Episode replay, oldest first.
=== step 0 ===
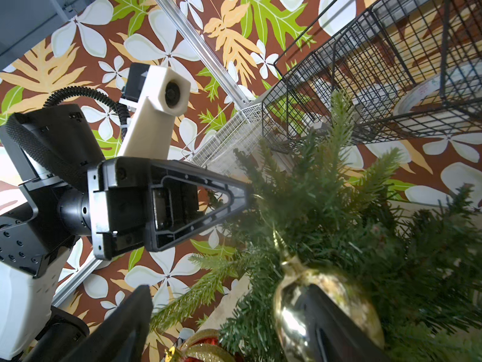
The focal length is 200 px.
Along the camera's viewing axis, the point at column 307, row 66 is 412 mm out.
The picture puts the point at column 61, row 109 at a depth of 164 mm.
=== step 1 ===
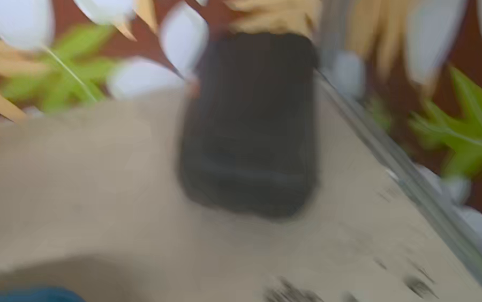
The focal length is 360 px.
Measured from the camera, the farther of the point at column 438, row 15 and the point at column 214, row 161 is the point at column 438, row 15.
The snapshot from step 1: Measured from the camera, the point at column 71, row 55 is 456 mm away.
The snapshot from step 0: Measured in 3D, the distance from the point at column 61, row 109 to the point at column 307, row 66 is 408 mm.
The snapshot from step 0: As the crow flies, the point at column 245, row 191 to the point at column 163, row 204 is 64 mm.
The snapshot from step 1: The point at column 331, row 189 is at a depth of 416 mm.
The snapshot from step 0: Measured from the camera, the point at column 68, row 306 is 600 mm away.
